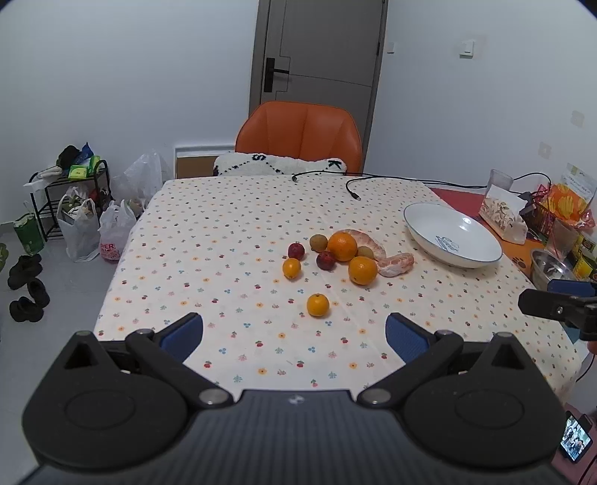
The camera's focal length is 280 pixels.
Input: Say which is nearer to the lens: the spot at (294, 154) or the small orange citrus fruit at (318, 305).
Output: The small orange citrus fruit at (318, 305).
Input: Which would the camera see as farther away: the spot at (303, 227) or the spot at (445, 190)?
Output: The spot at (445, 190).
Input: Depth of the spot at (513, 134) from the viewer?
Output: About 30.7 inches.
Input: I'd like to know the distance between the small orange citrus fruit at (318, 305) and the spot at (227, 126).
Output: About 66.3 inches.
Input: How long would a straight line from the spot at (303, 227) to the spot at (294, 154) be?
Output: About 26.4 inches.
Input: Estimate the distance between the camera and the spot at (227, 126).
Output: About 65.4 inches.
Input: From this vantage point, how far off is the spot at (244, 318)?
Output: About 11.6 inches.
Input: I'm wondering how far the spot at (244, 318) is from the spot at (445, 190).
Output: About 30.0 inches.
